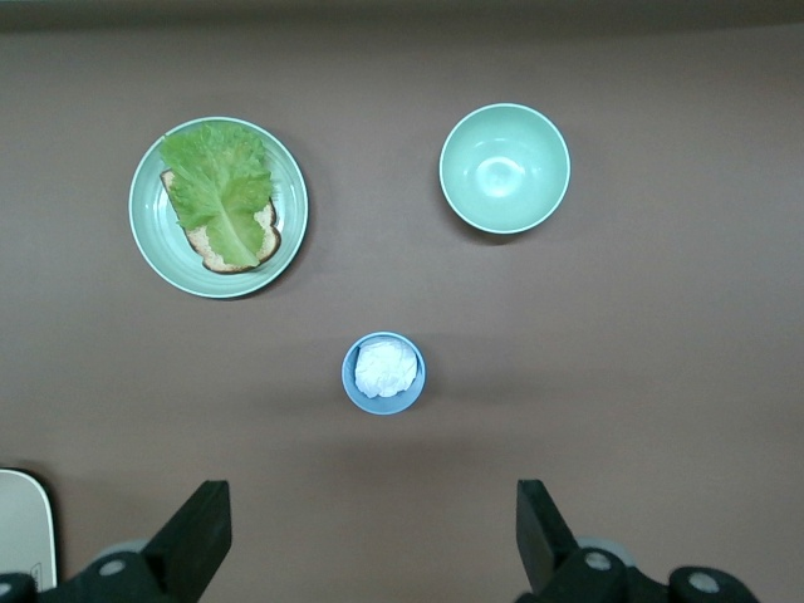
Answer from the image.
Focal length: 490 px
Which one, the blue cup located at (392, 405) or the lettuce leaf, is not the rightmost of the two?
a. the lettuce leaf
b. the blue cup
a
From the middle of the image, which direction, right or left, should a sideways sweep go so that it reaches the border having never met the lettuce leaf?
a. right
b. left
a
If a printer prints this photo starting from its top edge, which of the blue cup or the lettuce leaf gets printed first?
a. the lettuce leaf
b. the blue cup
a
